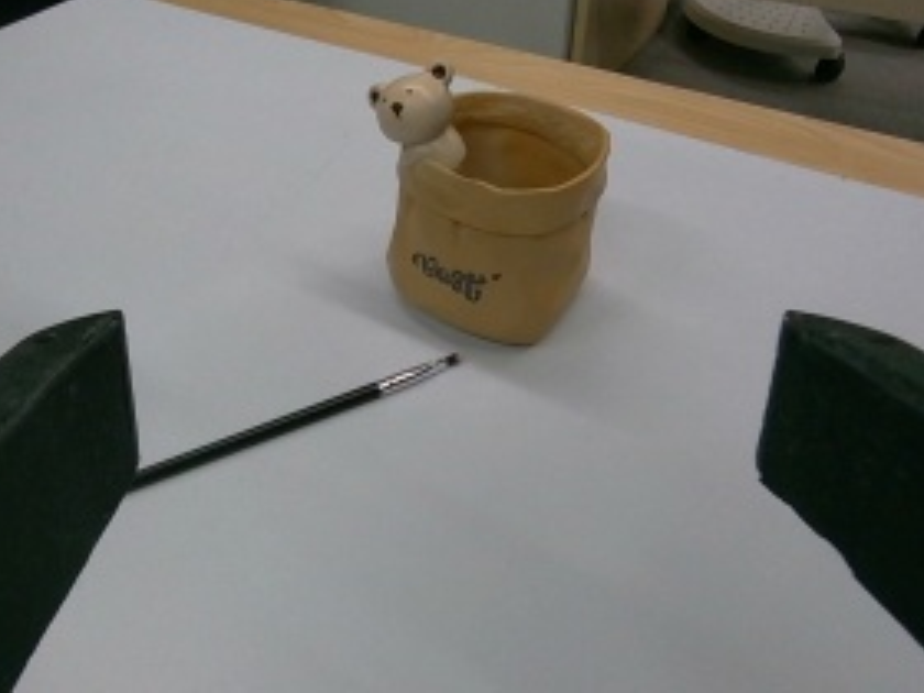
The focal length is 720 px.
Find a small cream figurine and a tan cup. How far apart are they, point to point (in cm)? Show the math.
Small cream figurine: at (414, 107), depth ≈ 24.6 cm
Tan cup: at (493, 229), depth ≈ 25.3 cm
Difference across the image ≈ 5.0 cm
Depth difference = 25.3 − 24.6 = 0.7 cm
Straight-line distance = √(difference across the image² + depth difference²) = √(5.0² + 0.7²) = 5.0 cm
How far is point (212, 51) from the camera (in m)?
0.526
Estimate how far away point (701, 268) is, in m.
0.321
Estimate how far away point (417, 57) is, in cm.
54.1
